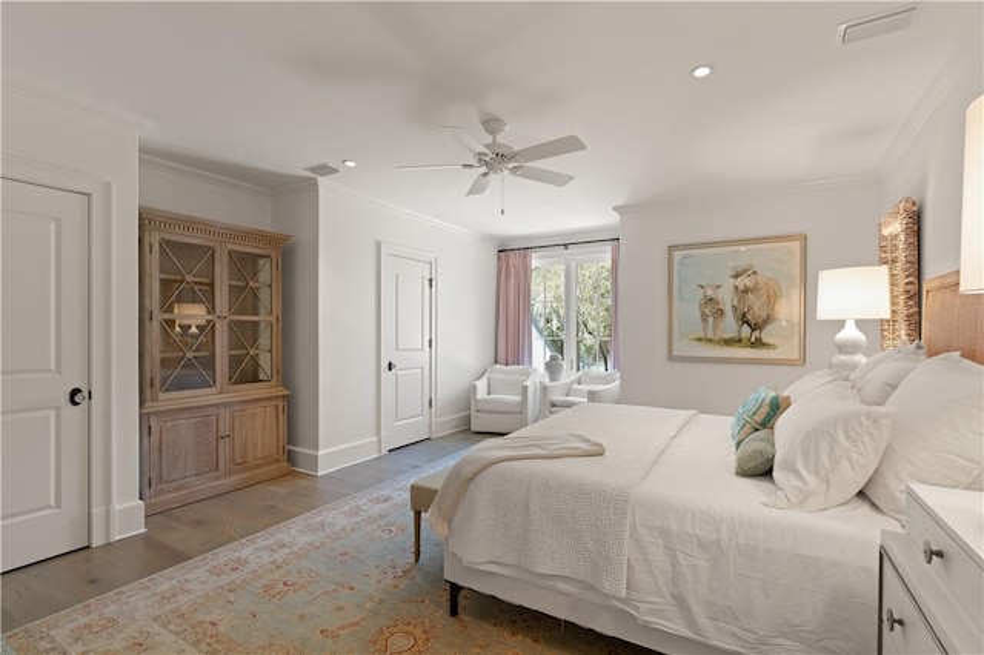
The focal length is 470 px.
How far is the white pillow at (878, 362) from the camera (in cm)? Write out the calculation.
Edges: (853, 382), (901, 346)
Physical span ≈ 30.4 cm
Apparent span = sqrt((901 - 853)^2 + (382 - 346)^2) = 60 px
Depth = focal length * physical span / apparent span = 470 * 30.4 / 60 = 238.1 cm
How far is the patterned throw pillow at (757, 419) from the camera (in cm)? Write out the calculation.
Edges: (778, 392), (735, 449)
Physical span ≈ 34.5 cm
Apparent span = sqrt((778 - 735)^2 + (449 - 392)^2) = 71 px
Depth = focal length * physical span / apparent span = 470 * 34.5 / 71 = 228.4 cm
